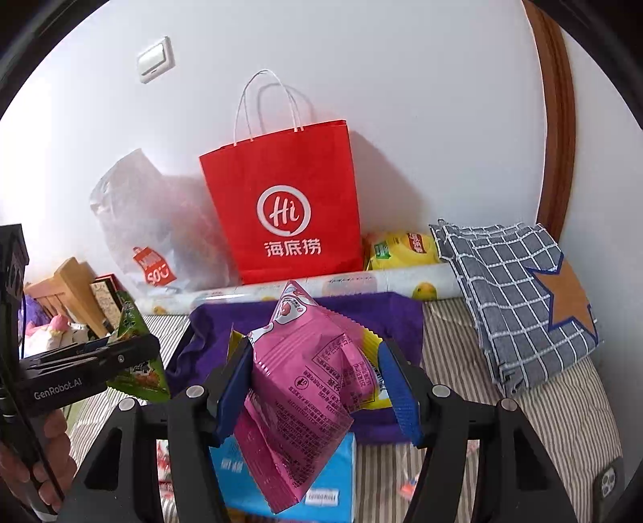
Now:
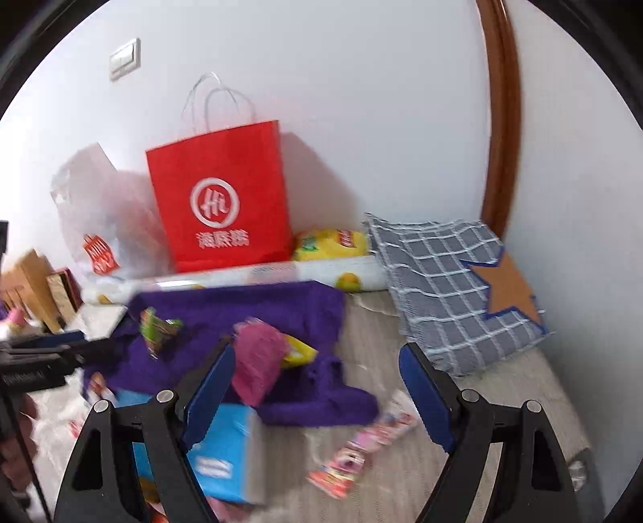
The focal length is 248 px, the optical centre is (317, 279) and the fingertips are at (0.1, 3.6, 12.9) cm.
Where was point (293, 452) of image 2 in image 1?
[384, 469]
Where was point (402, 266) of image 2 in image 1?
[478, 279]
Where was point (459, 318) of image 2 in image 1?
[528, 329]
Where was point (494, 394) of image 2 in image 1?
[552, 406]
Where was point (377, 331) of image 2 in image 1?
[457, 344]
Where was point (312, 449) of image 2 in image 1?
[403, 465]
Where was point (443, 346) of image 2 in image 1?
[517, 360]
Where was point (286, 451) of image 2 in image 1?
[378, 468]
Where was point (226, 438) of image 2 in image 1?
[334, 468]
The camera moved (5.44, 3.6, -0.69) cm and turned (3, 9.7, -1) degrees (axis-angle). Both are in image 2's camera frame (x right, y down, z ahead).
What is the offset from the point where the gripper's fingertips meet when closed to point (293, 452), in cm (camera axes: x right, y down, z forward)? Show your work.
Same point in image 1: (384, 469)
Lens distortion: too large to triangulate
Depth ≈ 19.4 cm
Right of the camera ≈ -2.3 cm
Down from the camera ≈ 16.5 cm
From the fingertips = (right, down, depth) - fingertips = (-2.3, 16.5, 19.4) - (0.1, 3.6, 12.9) = (-2.4, 12.9, 6.5) cm
Is that point where the fingertips would close? no
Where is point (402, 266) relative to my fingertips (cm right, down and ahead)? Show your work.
Same point in image 1: (478, 279)
Lens distortion: noticeable, but triangulation still works here
Without the rotation = (478, 279) rotated by (-3, -9.7, 1) degrees = (424, 294)
Parallax in y = 294 - 266 = 28 px
Pixels from centre = 294 - 279 = 15 px
Depth = (focal length × move down - pixels from centre × move ahead) / parallax = (248 × 3.6 - 15 × (-0.69)) / 28 = (892.8 - (-10.35)) / 28 = 903.15 / 28 = 32.3 cm
Right of the camera ≈ 11.6 cm
Down from the camera ≈ -1.7 cm
From the fingertips = (right, down, depth) - fingertips = (11.6, -1.7, 32.3) - (0.1, 3.6, 12.9) = (11.5, -5.3, 19.4) cm
Is that point where the fingertips would close? no
